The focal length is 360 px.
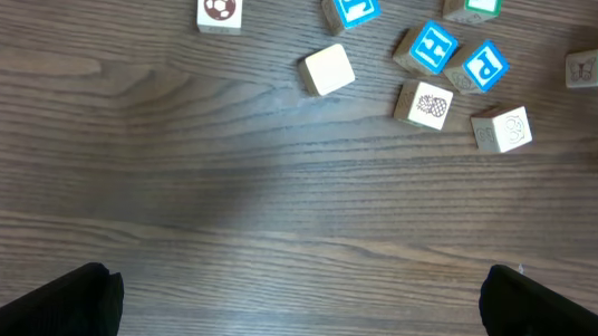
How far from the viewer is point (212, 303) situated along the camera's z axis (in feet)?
1.013

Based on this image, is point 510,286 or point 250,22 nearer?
point 510,286

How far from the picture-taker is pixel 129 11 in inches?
10.33

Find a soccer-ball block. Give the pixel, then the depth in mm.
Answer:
(219, 6), 244 mm

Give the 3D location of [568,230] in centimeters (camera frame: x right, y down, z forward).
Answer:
(26.1, 6.0, 35.8)

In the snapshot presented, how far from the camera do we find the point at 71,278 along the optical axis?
83 mm

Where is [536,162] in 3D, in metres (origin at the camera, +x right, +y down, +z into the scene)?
(0.219, -0.005, 0.340)

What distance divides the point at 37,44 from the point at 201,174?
153 millimetres

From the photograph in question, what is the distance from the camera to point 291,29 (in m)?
0.284

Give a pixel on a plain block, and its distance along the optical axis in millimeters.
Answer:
(328, 69), 263 millimeters

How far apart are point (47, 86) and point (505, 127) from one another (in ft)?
1.173

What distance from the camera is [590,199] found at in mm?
356

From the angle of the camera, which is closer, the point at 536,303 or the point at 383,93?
the point at 536,303

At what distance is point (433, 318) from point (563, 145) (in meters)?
0.203

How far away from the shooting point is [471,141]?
1.069ft

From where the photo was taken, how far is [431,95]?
0.920 ft

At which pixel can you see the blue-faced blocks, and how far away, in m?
[433,47], 0.275 m

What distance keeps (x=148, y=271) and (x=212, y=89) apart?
157 mm

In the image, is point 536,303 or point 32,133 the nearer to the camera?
point 536,303

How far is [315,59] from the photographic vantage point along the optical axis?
0.854 ft
